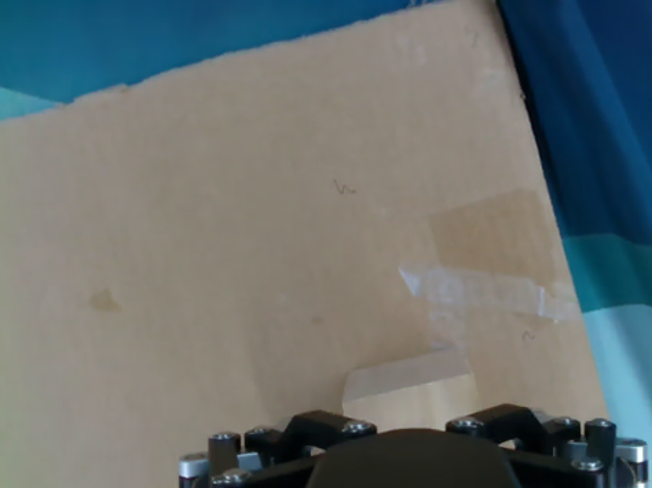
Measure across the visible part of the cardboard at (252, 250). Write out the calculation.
Real size ≈ 19.2 cm
Opposite edges: (218, 58), (283, 416)
Size in the image = sqrt((283 - 218)^2 + (416 - 58)^2) = 364 px
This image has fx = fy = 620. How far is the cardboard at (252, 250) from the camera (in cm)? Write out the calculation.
Depth = focal length * real size / size in the image = 620 * 19.2 / 364 = 32.7 cm
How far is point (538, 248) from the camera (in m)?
0.331
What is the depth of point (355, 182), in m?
0.327
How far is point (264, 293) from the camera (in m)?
0.328
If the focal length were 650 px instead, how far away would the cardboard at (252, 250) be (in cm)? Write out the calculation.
Depth = focal length * real size / size in the image = 650 * 19.2 / 364 = 34.3 cm
